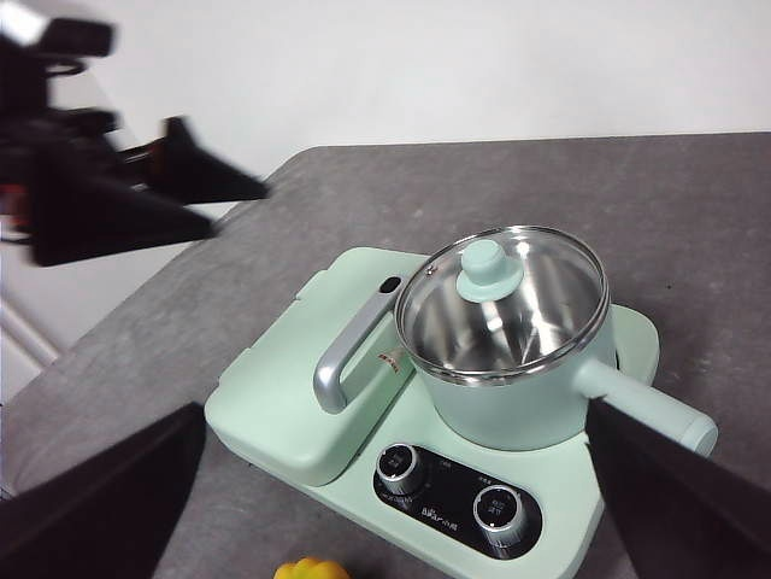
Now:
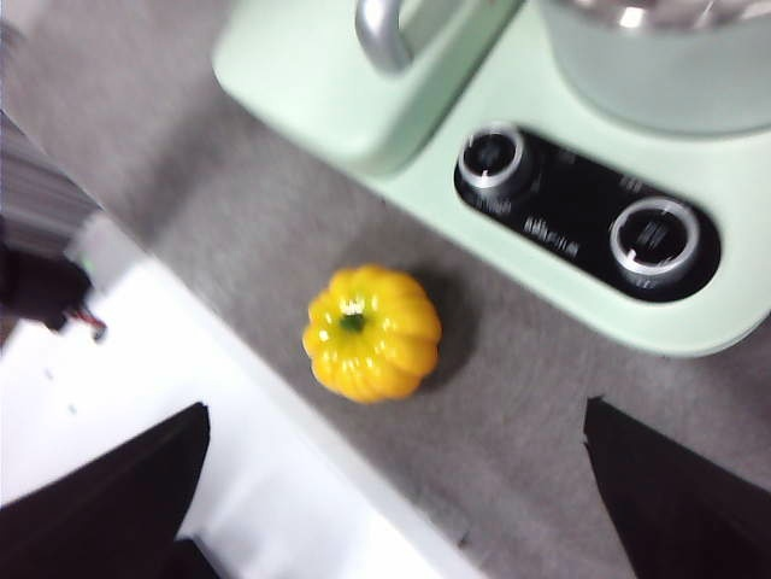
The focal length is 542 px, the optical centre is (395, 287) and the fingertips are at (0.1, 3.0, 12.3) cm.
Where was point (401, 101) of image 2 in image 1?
[339, 428]
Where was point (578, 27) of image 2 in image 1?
[443, 384]
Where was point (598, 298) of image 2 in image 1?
[471, 561]
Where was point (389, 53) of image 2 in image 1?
[333, 398]
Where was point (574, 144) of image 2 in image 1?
[449, 454]
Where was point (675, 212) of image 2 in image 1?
[508, 491]
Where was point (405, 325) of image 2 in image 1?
out of view
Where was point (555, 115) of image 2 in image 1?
[437, 437]
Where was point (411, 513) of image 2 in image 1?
out of view
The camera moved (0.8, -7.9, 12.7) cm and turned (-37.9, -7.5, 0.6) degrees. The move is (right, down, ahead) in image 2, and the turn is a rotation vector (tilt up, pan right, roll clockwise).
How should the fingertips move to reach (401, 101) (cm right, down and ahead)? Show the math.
Same point in image 1: (339, 428)
Lens distortion: small
With the camera's turn undone = (339, 428) rotated by (37.9, 7.5, -0.6) degrees = (411, 53)
Disparity in y = 53 - 101 = -48 px
Pixels from centre = 53 - 287 = -234 px
Depth = (focal length × move down - pixels from centre × move ahead) / disparity = (542 × (-7.9) - (-234) × 12.7) / (-48) = (-4281.8 - (-2971.8)) / (-48) = -1310 / (-48) = 27.3 cm
Right of the camera = (x - centre x) × depth / focal length = (401 - 395) × 27.3 / 542 = 0.3 cm
Down from the camera = (y - centre y) × depth / focal length = (101 - 287) × 27.3 / 542 = -9.4 cm
From the fingertips = (right, down, depth) - fingertips = (0.3, -9.4, 27.3) - (0.1, 3.0, 12.3) = (0.2, -12.4, 15.0) cm
Would closing now pinch that exact spot? no
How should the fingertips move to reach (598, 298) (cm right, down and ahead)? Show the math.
Same point in image 1: (471, 561)
Lens distortion: small
With the camera's turn undone = (471, 561) rotated by (37.9, 7.5, -0.6) degrees = (538, 181)
Disparity in y = 181 - 298 = -117 px
Pixels from centre = 181 - 287 = -106 px
Depth = (focal length × move down - pixels from centre × move ahead) / disparity = (542 × (-7.9) - (-106) × 12.7) / (-117) = (-4281.8 - (-1346.2)) / (-117) = -2935.6 / (-117) = 25.1 cm
Right of the camera = (x - centre x) × depth / focal length = (598 - 395) × 25.1 / 542 = 9.4 cm
Down from the camera = (y - centre y) × depth / focal length = (298 - 287) × 25.1 / 542 = 0.5 cm
From the fingertips = (right, down, depth) - fingertips = (9.4, 0.5, 25.1) - (0.1, 3.0, 12.3) = (9.3, -2.5, 12.8) cm
Would closing now pinch that exact spot? no
